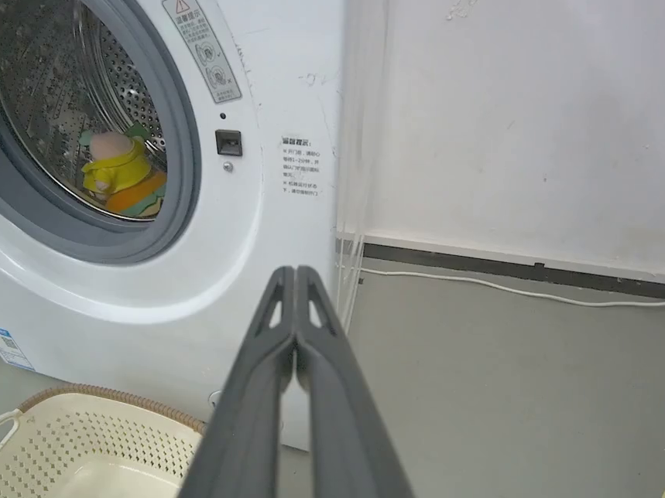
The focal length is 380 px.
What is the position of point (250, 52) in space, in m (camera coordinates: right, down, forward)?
(-0.057, -0.137, 0.260)

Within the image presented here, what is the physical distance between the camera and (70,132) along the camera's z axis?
0.544m

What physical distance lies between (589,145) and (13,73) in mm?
941

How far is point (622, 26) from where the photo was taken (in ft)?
2.126

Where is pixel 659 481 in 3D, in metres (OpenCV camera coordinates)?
(0.480, 0.342, 0.583)

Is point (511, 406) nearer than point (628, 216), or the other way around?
point (511, 406)

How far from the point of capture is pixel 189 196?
0.361m

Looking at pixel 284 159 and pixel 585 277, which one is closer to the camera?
pixel 284 159

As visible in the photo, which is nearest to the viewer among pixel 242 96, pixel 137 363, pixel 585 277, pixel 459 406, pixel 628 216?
pixel 242 96

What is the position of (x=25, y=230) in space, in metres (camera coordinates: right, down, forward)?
(-0.393, -0.025, 0.439)

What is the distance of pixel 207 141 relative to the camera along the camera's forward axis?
327mm

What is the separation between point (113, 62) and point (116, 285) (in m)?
0.348

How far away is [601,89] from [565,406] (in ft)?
1.805

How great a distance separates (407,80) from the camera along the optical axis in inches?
29.39

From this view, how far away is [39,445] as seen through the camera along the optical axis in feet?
1.536

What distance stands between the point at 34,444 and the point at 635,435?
0.912 m

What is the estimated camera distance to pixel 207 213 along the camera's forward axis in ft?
1.211

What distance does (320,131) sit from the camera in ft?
0.927

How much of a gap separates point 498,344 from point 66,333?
0.770 m

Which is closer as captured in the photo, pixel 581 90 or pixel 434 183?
pixel 581 90

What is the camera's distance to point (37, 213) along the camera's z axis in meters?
0.448

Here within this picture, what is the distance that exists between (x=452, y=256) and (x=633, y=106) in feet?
1.387

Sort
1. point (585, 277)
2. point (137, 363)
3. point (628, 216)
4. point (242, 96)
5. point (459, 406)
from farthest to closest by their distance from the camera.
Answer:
1. point (585, 277)
2. point (628, 216)
3. point (459, 406)
4. point (137, 363)
5. point (242, 96)
